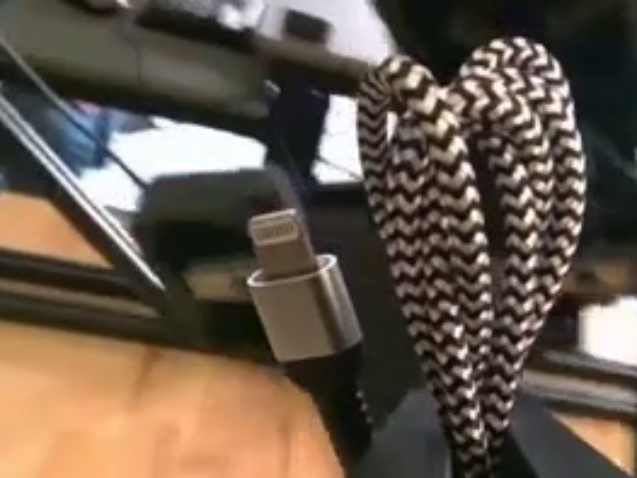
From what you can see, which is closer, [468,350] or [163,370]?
[468,350]

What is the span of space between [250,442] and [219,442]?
2.5 centimetres

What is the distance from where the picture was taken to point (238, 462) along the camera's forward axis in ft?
1.974

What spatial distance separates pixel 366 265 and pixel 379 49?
86.5cm

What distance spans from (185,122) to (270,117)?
106mm

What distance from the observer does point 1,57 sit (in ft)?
2.031

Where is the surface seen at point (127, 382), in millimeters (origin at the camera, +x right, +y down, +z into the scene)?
(-154, 117, 650)

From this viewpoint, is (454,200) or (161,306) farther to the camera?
(161,306)

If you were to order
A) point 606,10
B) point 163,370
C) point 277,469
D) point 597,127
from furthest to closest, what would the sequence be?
point 163,370
point 277,469
point 597,127
point 606,10

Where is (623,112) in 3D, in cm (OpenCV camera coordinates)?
(6.9, -2.8, 17.2)

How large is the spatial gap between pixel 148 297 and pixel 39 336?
3.70 inches

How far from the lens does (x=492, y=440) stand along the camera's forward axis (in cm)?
8.8

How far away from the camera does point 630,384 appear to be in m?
0.765

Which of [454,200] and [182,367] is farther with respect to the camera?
[182,367]

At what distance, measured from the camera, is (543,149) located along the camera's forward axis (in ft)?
0.289

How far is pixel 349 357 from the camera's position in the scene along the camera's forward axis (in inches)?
6.11

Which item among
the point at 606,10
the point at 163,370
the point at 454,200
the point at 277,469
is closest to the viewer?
the point at 454,200

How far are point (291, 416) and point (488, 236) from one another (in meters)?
0.581

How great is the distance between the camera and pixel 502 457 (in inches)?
3.35

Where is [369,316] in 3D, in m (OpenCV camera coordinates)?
(0.011, 0.016, 0.165)

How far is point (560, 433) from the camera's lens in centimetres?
8.6

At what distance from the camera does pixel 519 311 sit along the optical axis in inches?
3.50
